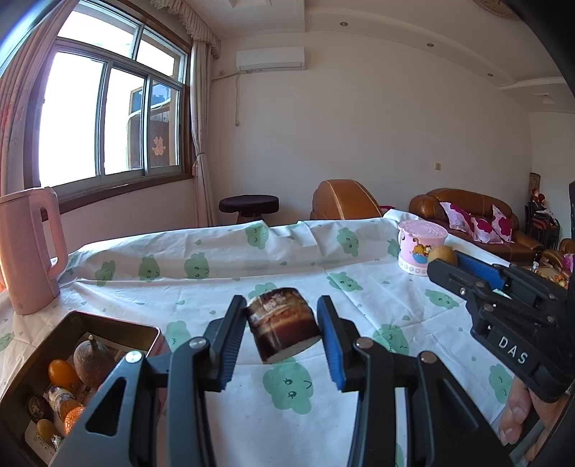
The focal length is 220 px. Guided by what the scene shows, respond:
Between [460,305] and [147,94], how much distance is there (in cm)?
219.8

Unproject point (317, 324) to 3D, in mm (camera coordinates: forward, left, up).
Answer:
(102, -18, -39)

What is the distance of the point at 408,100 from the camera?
1901 mm

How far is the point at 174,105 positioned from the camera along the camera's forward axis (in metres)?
1.748

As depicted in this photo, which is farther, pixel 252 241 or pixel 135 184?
pixel 135 184

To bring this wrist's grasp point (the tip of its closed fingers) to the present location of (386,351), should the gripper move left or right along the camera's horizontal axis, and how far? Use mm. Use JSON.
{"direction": "right", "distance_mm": 40}

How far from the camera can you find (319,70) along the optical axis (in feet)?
6.267

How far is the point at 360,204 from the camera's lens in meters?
1.275

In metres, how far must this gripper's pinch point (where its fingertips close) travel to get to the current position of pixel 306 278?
0.229

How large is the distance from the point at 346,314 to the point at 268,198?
6.560ft

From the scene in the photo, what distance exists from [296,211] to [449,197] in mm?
1891

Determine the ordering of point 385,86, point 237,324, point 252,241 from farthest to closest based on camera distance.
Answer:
point 385,86 > point 252,241 > point 237,324

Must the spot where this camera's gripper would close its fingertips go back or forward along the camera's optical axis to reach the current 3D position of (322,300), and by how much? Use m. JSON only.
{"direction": "back", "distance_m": 0.020}

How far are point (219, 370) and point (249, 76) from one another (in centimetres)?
283.0

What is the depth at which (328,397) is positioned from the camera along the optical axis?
0.508 ft

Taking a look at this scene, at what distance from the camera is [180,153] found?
195.9 centimetres

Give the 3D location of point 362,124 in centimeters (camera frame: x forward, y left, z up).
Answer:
(210.2, -92.1, 137.9)

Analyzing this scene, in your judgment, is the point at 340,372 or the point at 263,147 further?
the point at 263,147

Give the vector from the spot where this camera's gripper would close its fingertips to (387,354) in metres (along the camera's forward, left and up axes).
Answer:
(-0.062, -0.040, -0.006)

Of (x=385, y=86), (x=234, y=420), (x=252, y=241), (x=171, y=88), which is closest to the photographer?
(x=234, y=420)

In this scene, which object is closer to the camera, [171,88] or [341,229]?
[341,229]

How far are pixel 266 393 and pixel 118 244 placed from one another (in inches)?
15.06

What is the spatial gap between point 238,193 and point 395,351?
2479 millimetres

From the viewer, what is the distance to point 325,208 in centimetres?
161.2

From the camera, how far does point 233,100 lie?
2.119 m

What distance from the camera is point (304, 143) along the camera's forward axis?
225.4 centimetres

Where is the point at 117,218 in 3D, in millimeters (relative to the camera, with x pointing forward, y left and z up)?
(1150, 1084, 180)
